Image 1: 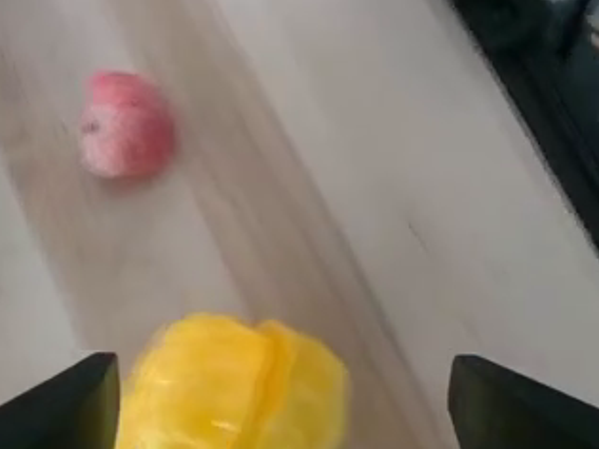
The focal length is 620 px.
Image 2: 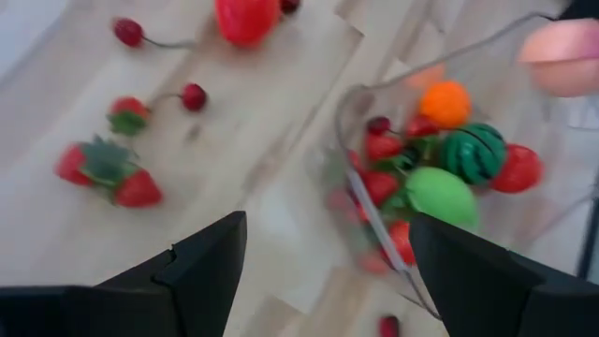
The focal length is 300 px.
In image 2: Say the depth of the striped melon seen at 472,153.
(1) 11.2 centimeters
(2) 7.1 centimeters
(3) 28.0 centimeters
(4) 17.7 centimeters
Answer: 3
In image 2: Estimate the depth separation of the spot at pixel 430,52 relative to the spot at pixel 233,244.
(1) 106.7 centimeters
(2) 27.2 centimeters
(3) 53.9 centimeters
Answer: 2
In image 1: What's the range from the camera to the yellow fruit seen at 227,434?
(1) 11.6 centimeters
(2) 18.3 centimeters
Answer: 1
